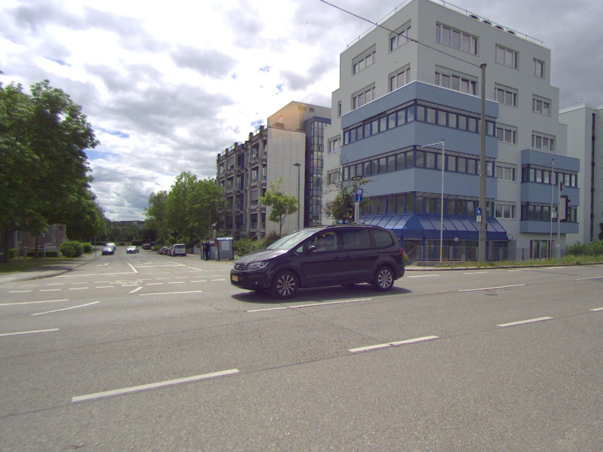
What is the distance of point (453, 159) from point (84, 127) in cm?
2821

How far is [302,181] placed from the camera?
63753 millimetres

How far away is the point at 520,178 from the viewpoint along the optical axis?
3877cm

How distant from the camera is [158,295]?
9142 mm

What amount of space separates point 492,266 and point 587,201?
160ft

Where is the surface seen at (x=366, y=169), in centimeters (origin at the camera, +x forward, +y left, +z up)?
(3735, -629, 522)

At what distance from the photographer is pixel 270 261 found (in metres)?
9.44

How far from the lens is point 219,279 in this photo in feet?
42.9

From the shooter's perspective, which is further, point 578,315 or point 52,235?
point 52,235

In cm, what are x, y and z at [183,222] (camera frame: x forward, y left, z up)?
(8016, 2376, 74)

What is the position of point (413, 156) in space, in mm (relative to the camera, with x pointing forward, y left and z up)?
(31686, -9260, 5454)

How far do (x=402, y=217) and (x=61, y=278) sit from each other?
957 inches

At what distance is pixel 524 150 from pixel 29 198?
4097cm

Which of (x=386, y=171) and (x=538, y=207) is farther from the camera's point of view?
(x=538, y=207)

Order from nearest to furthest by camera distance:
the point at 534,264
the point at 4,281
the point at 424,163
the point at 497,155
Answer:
the point at 4,281, the point at 534,264, the point at 424,163, the point at 497,155

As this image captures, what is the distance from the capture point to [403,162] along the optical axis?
107ft

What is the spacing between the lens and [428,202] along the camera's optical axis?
36.7m

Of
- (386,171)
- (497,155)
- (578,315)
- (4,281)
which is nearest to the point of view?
(578,315)

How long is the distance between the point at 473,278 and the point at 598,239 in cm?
4081

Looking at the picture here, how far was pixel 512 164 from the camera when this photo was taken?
38.6m

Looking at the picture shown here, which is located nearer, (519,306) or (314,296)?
(519,306)

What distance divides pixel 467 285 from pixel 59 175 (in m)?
22.4

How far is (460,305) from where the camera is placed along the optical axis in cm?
787
